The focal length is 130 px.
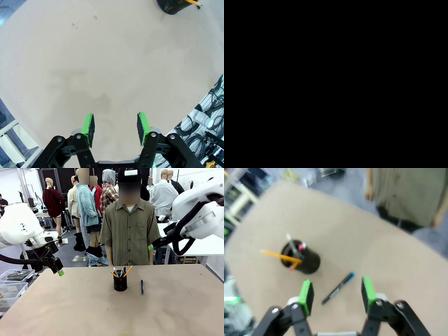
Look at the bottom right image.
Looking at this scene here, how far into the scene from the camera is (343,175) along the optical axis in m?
1.730

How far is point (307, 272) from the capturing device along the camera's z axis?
39.0 centimetres

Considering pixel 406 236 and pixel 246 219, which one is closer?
pixel 406 236

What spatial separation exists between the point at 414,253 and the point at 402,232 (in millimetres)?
76

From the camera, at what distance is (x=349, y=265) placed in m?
0.383

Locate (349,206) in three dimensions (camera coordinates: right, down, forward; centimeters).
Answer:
(5.1, -16.7, 46.0)

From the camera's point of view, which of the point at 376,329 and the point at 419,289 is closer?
the point at 376,329

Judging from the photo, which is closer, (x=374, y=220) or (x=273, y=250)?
(x=374, y=220)

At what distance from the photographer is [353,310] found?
1.099ft

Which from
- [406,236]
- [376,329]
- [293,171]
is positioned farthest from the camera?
[293,171]

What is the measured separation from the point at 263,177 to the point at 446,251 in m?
2.949

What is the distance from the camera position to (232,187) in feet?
6.895

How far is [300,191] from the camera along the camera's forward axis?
0.573 m

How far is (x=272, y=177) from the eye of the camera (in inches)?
62.55

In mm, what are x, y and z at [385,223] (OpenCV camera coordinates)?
(159, -93, 397)

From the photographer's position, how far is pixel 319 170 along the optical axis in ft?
6.268

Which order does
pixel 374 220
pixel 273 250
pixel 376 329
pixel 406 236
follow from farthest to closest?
pixel 273 250
pixel 374 220
pixel 406 236
pixel 376 329

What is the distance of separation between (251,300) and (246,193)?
1.287 m

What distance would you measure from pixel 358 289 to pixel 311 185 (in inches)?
75.81

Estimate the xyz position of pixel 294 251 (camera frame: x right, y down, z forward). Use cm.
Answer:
(-11.1, -0.1, 34.3)

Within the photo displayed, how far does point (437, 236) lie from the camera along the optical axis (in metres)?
1.051

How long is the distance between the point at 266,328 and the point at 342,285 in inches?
11.93

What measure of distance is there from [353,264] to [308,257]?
0.430ft
